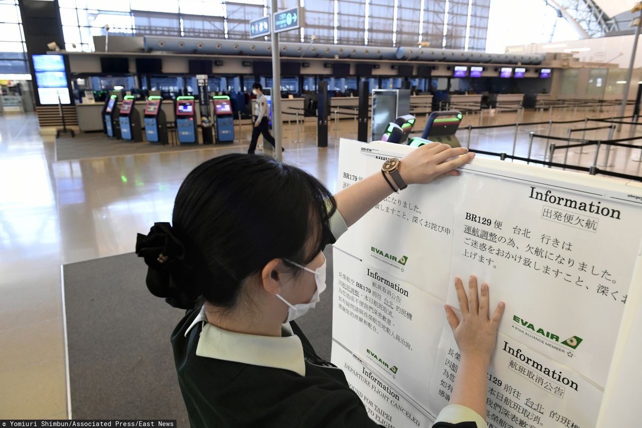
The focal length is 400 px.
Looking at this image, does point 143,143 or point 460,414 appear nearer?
point 460,414

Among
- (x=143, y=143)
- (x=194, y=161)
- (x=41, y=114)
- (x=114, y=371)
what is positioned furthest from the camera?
(x=41, y=114)

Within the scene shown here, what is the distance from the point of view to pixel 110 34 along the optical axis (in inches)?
560

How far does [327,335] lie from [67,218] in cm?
390

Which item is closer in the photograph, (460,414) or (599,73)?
(460,414)

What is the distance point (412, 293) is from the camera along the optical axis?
1269 mm

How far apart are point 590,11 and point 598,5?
65 centimetres

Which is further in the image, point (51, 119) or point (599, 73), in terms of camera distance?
point (599, 73)

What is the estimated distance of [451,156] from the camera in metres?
1.10

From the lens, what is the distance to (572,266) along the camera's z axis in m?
0.86

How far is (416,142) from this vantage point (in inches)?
70.1

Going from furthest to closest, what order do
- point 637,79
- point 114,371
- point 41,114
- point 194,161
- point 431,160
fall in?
1. point 637,79
2. point 41,114
3. point 194,161
4. point 114,371
5. point 431,160

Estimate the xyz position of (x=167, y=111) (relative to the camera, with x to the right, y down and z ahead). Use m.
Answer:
(-5.43, -3.61, 14.26)

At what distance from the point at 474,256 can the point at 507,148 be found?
9.93m

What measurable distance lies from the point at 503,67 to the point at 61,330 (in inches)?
998

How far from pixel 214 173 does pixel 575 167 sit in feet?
9.05

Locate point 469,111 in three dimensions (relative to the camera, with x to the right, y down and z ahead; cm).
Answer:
(729, -505, 1986)

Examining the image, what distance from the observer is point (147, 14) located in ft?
66.2

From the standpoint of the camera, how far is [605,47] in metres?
26.8

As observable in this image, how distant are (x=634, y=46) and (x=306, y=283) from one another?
11298 millimetres

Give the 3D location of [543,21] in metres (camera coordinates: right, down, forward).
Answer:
(17.33, -14.97, 31.41)

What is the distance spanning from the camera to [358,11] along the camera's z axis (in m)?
24.5

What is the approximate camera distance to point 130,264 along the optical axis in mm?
3676
